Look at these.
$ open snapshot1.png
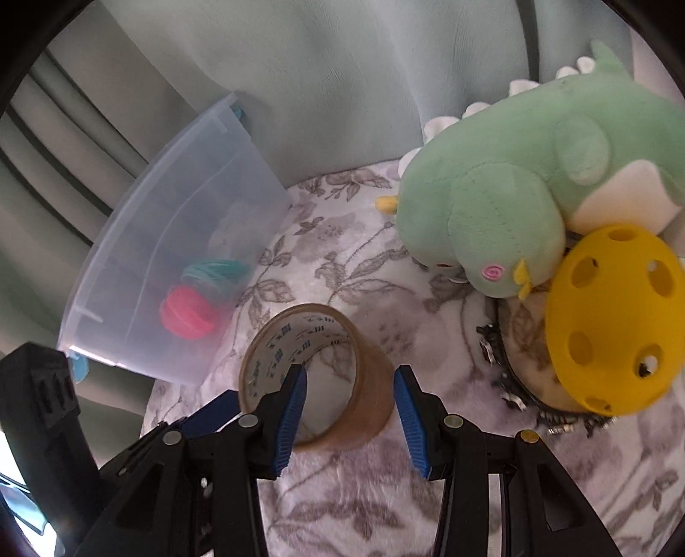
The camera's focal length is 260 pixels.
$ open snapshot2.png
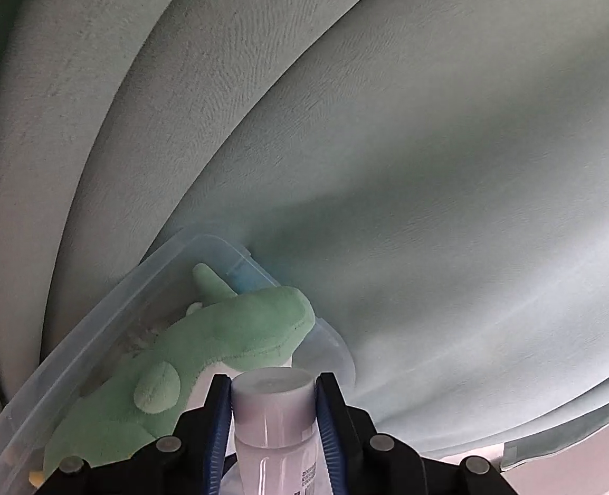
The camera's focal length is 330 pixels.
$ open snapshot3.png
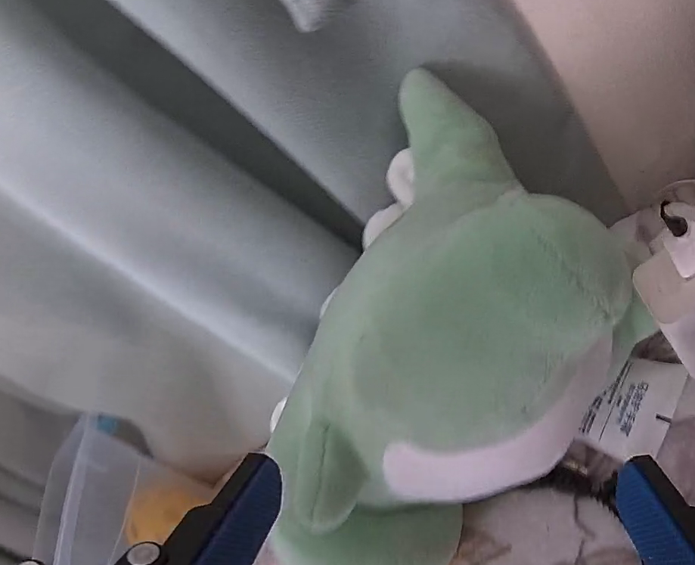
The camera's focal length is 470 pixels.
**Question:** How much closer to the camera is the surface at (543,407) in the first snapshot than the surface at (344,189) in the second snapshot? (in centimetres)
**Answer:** 11.0 centimetres

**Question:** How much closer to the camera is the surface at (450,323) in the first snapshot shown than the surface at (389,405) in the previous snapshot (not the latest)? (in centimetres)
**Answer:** 19.1 centimetres

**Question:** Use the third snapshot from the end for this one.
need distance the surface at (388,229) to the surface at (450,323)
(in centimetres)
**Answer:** 10.6 centimetres

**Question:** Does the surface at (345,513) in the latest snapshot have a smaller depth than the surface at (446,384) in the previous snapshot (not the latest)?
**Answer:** Yes

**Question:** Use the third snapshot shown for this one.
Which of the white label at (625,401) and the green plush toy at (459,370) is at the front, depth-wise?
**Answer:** The green plush toy

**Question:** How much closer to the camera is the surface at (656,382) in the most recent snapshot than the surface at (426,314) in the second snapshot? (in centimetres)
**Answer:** 9.9 centimetres

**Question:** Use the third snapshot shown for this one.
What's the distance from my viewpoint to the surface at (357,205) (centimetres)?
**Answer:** 21.8 centimetres

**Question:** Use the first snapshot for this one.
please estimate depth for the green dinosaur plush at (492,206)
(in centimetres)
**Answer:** 9.4 centimetres

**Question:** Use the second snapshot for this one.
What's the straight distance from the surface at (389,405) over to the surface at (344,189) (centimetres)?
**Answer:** 28.0 centimetres

